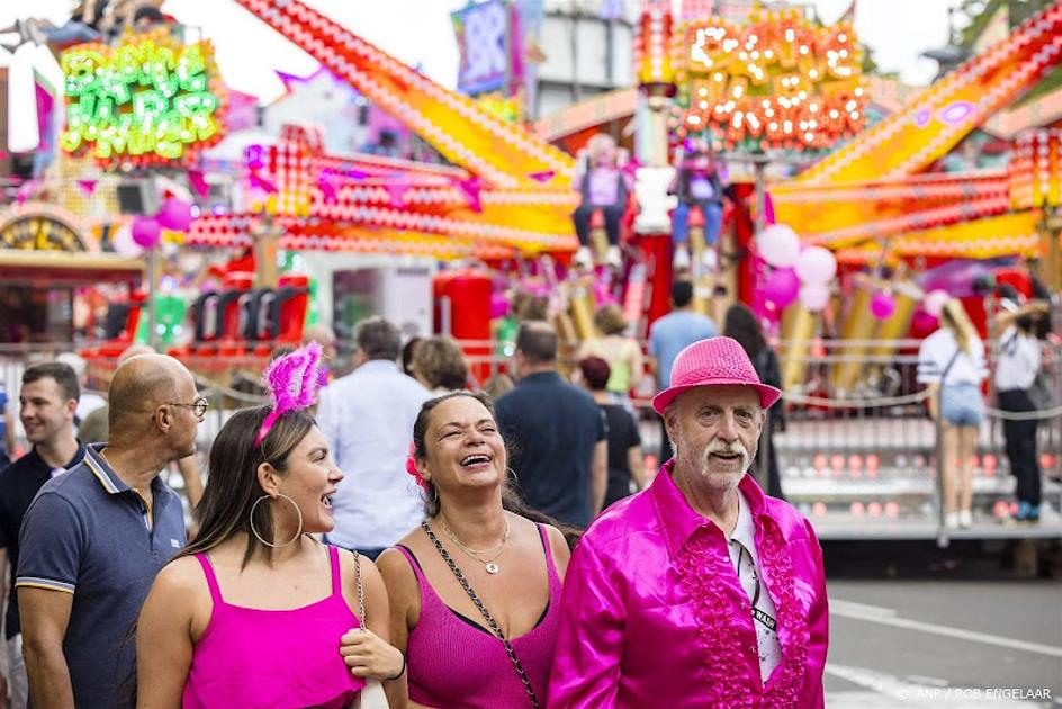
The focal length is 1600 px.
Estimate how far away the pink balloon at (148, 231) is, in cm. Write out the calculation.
Opposite edges: (146, 216), (146, 249)
Physical span ≈ 30.8 cm
Apparent span = 249 − 216 = 33 px
Depth = focal length × physical span ÷ apparent span = 1600 × 30.8 ÷ 33 = 1493.3 cm
